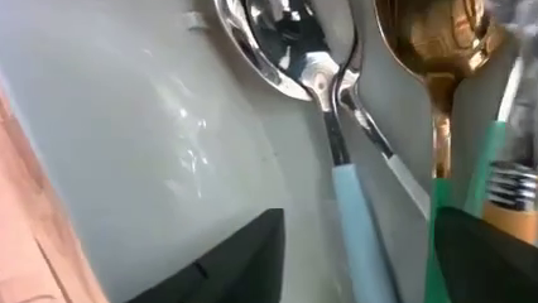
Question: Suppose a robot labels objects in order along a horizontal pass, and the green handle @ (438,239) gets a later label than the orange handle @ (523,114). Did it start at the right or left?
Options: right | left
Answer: right

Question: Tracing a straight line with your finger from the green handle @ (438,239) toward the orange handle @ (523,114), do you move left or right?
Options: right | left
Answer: right

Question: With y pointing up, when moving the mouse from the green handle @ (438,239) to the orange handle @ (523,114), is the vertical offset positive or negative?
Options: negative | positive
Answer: positive

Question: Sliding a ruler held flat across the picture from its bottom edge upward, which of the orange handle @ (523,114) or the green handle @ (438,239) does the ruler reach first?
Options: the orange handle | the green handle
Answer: the green handle

